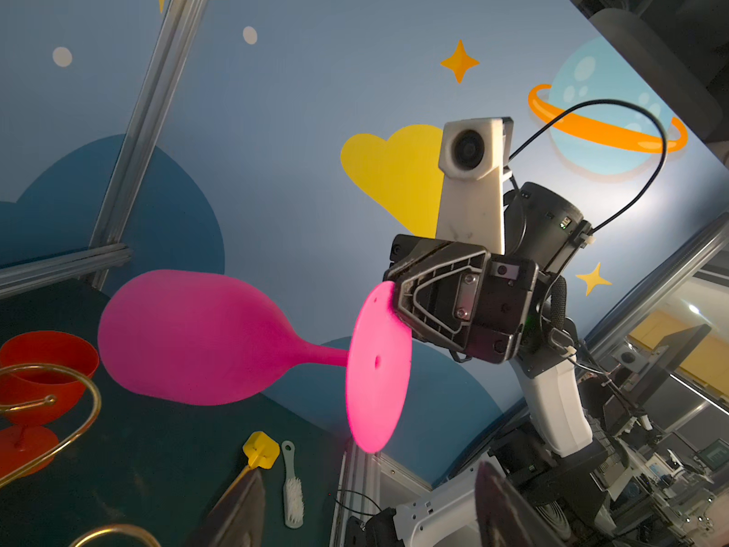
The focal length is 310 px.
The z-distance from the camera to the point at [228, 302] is 0.17 meters.
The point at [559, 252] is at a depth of 0.27 meters.
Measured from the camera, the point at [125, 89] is 0.56 meters away.
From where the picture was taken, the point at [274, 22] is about 0.58 meters away.
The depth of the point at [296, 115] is 0.61 meters.
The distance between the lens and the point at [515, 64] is 0.57 meters.
